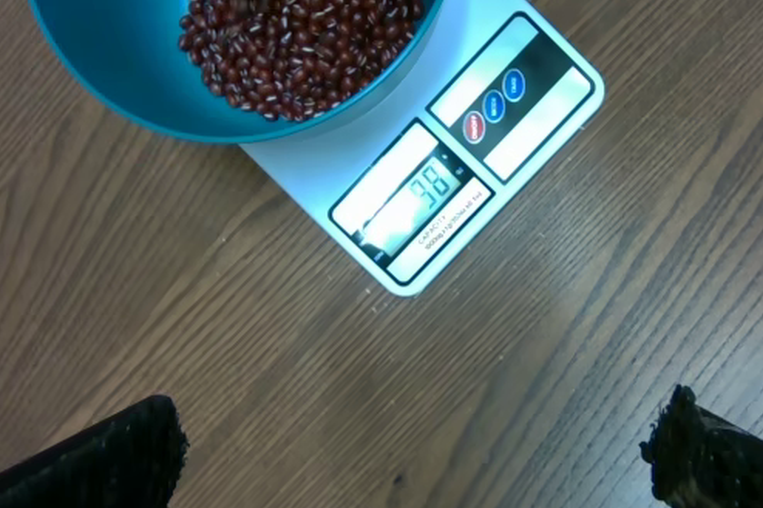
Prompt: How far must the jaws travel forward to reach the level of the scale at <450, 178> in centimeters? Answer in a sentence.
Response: Projected onto the approach axis, the distance from the fingertips to the scale at <450, 178> comes to 17.3cm.

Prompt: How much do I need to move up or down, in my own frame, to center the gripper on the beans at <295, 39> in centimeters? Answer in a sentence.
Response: The up/down offset of the beans at <295, 39> from the tool axis, in the end effector's frame, is 5.8cm up.

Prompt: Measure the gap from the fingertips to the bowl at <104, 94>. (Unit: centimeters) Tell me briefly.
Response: Distance from the fingertips to the bowl at <104, 94>: 17.1cm.

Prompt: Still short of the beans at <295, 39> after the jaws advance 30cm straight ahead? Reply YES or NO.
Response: NO

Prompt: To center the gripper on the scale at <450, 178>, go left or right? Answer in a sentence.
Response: Relative to the gripper, the scale at <450, 178> is on the right.

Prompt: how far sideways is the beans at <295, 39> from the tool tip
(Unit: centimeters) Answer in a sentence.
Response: The left-right offset of the beans at <295, 39> with respect to the end effector is 5.9cm left.

